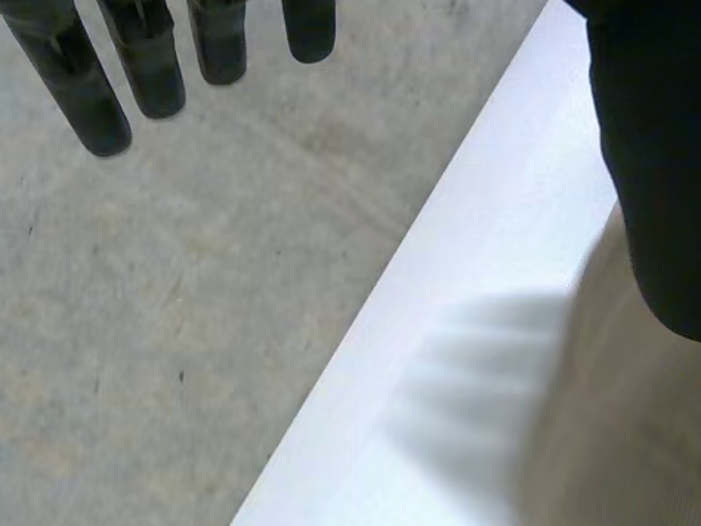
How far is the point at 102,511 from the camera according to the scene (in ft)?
1.453

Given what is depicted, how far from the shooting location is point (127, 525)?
1.468 feet

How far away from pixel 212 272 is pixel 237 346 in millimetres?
65

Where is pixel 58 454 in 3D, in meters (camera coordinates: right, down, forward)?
(-0.227, 0.149, 0.437)

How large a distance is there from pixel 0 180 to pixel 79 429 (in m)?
0.203

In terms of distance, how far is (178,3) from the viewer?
489 millimetres

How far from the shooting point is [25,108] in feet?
1.470

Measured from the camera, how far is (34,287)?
1.446 feet

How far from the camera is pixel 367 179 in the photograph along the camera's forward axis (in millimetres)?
524

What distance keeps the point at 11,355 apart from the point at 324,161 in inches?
11.73

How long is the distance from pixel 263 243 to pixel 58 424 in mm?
217

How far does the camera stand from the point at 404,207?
1.742 feet

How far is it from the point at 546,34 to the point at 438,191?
165 mm

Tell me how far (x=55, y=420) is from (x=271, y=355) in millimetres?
176

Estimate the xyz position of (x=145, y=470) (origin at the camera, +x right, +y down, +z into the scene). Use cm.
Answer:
(-16.5, 16.7, 45.4)

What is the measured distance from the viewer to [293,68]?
511 mm

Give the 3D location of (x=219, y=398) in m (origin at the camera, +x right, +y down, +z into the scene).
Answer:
(-0.109, 0.112, 0.474)

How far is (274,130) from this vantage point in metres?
0.503
